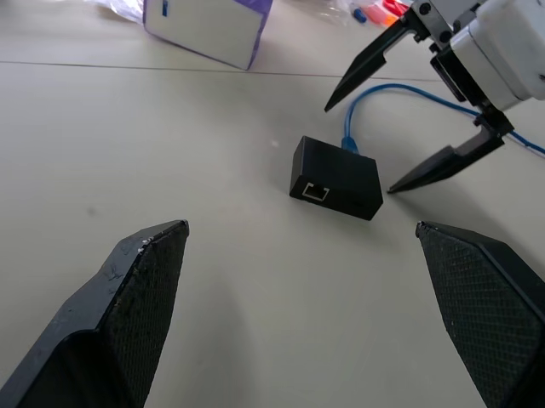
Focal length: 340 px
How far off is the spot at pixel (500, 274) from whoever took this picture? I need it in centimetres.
6.6 cm
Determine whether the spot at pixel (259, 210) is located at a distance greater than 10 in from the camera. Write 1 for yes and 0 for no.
0
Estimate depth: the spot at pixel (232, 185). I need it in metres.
0.182 m
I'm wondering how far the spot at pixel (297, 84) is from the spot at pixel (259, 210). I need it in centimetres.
15.3 cm
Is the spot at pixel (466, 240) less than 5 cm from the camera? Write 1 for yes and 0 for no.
0
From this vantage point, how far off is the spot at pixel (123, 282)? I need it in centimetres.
6.4 cm
